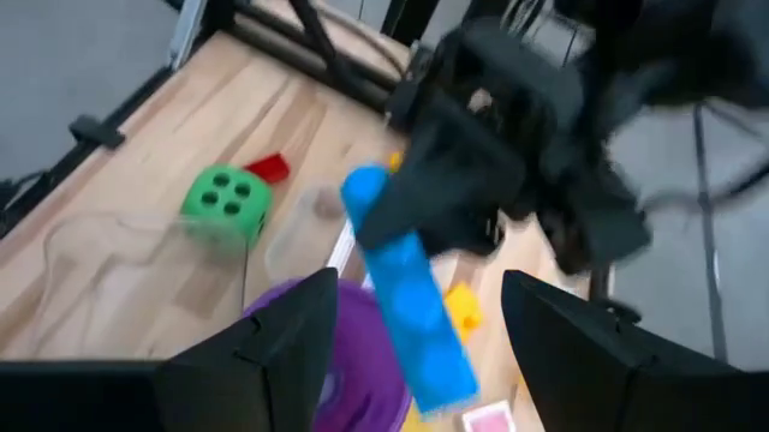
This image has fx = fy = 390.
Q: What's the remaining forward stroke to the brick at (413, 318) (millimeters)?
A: Approx. 60 millimeters.
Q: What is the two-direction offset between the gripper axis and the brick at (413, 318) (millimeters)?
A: Right 3 millimeters, down 53 millimeters.
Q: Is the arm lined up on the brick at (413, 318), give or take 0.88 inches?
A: No.
